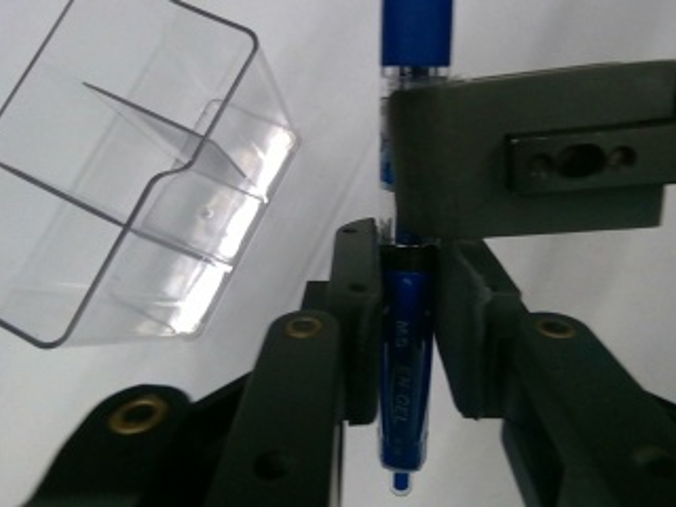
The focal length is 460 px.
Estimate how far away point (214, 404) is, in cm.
6.8
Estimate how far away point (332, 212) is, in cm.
24.7
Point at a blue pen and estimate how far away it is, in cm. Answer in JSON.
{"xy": [417, 30], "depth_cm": 8.2}
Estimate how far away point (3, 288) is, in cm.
15.8
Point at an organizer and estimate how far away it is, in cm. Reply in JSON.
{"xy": [83, 258], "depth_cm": 22.0}
